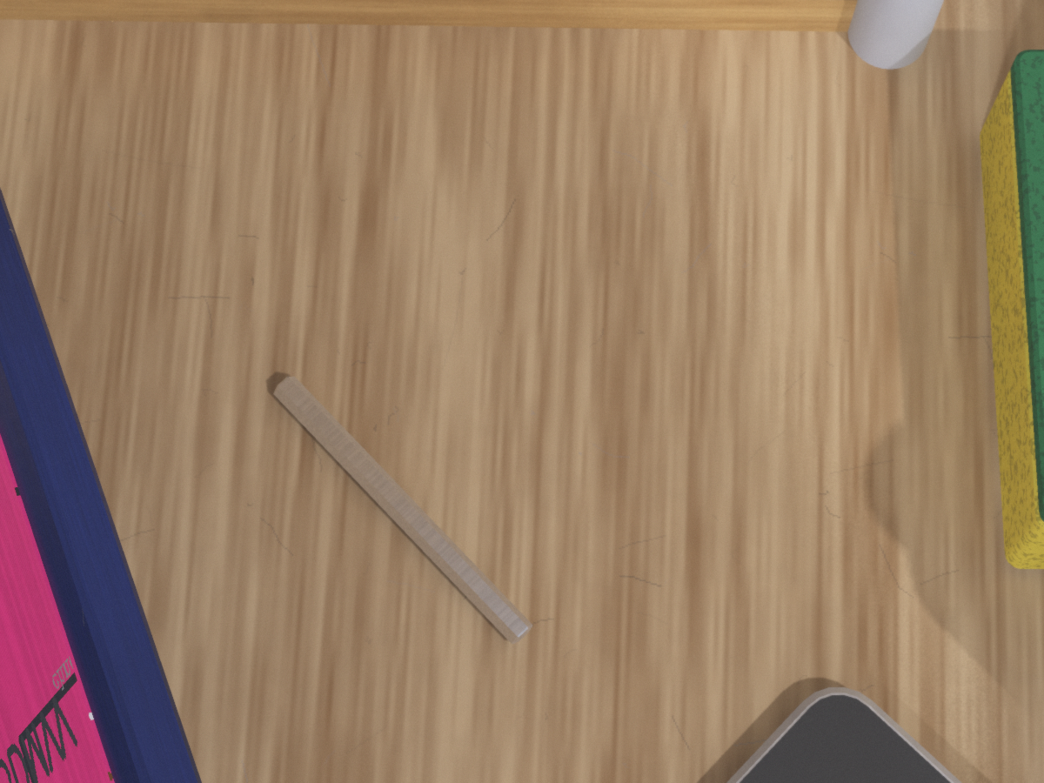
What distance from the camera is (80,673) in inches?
12.74

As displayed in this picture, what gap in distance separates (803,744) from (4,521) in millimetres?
223

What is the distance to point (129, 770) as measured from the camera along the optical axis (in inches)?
12.40

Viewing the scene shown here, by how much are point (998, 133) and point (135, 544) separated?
20.8cm

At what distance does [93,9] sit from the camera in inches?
22.14

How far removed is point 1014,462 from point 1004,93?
0.081m

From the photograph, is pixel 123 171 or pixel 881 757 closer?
pixel 881 757

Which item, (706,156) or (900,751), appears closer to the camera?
(900,751)

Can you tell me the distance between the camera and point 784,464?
538 mm

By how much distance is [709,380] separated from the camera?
543mm

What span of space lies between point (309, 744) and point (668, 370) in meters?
0.113

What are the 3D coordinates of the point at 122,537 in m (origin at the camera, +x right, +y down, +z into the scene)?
(-0.086, 0.031, 0.530)

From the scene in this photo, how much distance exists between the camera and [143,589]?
20.72 inches

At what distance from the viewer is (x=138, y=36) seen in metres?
0.567

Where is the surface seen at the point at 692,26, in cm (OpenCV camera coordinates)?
(3.9, -8.4, 56.8)

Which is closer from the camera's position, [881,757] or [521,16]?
[881,757]

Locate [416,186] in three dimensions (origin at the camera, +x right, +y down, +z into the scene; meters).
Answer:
(-0.024, -0.046, 0.556)

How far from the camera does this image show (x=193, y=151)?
1.831 feet

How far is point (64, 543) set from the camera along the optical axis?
32.2 cm

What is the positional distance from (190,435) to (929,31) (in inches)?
7.44

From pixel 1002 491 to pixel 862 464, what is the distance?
0.100ft
